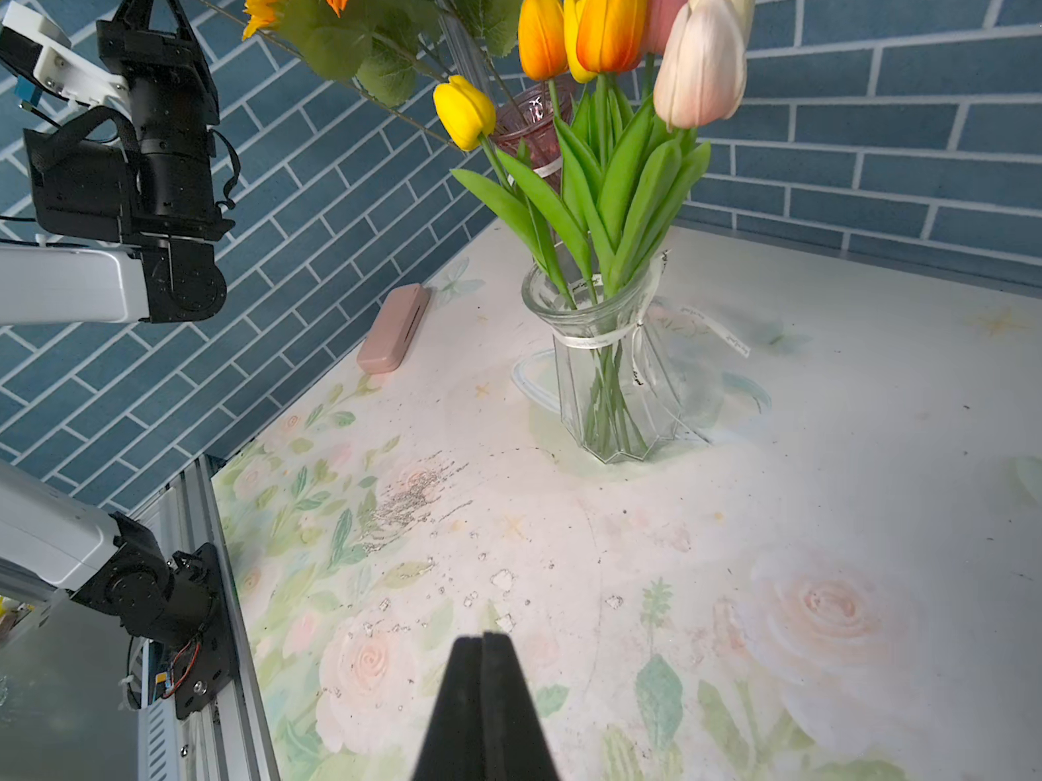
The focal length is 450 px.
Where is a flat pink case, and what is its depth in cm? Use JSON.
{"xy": [394, 327], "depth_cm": 68.7}
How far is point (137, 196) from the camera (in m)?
0.361
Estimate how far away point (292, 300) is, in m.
0.732
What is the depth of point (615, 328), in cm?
32.6
